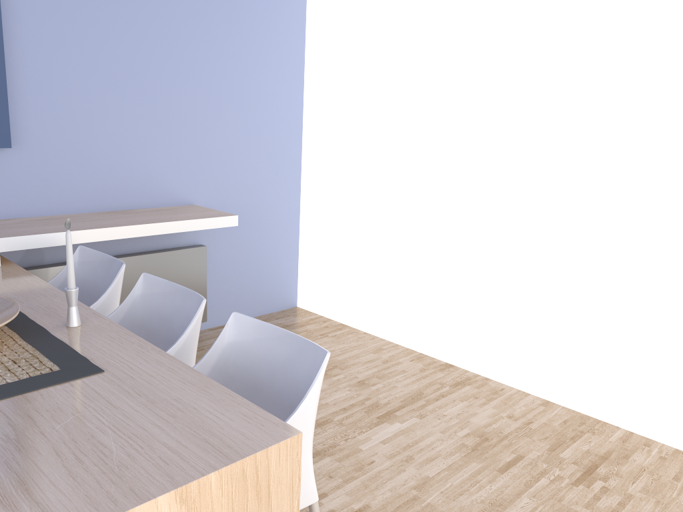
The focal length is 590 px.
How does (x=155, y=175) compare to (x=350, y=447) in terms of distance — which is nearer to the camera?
(x=350, y=447)

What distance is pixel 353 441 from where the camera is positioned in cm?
265

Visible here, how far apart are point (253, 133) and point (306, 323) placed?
53.1 inches

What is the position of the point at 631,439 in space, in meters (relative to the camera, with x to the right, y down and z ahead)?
(1.36, 0.86, 2.78)

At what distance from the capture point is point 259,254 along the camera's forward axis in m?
4.15

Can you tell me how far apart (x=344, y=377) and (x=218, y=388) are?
73.0 inches

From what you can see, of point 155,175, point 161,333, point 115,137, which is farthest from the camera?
point 155,175

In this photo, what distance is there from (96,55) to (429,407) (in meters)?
2.52

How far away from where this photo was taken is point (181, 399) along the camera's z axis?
4.71ft

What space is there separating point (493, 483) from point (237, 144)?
254 centimetres

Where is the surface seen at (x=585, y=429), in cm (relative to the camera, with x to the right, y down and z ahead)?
(118, 84, 286)

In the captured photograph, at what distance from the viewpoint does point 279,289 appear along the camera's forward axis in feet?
14.3

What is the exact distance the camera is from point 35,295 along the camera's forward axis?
2.17 meters

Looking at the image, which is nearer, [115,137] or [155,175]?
[115,137]

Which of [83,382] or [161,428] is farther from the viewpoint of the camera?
[83,382]

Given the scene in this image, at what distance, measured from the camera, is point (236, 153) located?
385cm

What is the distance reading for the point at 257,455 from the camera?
1.23 metres

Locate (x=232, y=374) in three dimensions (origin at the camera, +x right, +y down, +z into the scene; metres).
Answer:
(-0.34, 0.37, 1.87)

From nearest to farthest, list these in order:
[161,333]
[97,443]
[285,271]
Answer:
1. [97,443]
2. [161,333]
3. [285,271]

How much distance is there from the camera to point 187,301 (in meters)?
2.15

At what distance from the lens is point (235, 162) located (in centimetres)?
385

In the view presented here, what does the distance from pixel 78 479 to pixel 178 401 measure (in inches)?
13.4

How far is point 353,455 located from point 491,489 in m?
0.58
